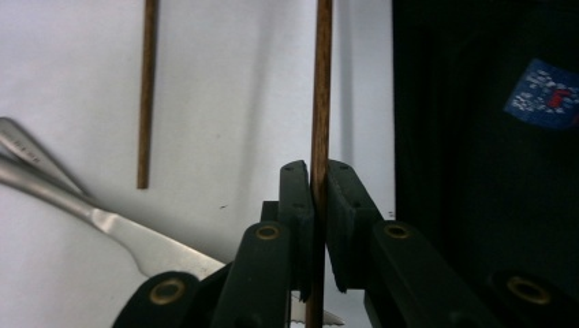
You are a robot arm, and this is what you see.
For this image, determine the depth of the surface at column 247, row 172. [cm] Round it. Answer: 16 cm.
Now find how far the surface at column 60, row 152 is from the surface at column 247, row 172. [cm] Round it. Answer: 10 cm.
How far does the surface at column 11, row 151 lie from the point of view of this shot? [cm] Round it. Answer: 16 cm.
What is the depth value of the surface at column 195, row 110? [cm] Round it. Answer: 17 cm.
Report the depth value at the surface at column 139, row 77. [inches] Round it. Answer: 7 in.
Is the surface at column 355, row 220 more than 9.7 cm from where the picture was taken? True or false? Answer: False.
